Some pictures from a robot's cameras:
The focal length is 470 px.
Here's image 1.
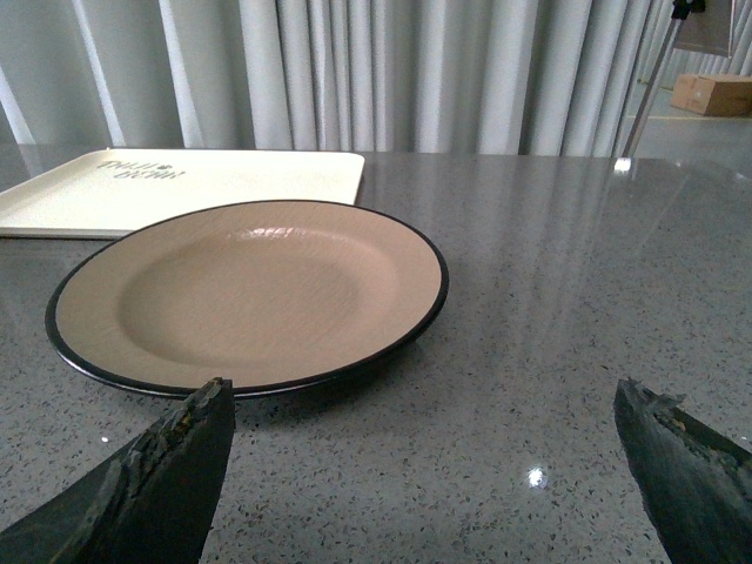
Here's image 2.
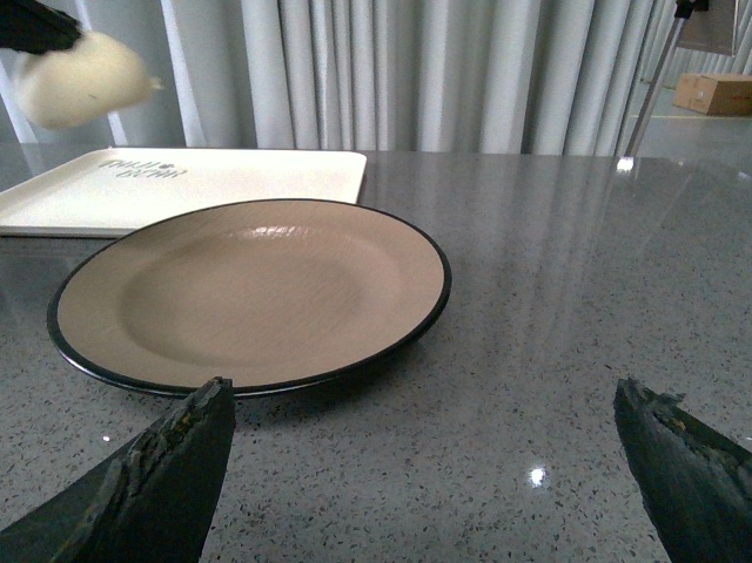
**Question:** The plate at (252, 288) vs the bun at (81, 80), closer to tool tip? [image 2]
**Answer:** plate

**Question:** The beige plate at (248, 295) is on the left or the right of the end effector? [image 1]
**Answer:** left

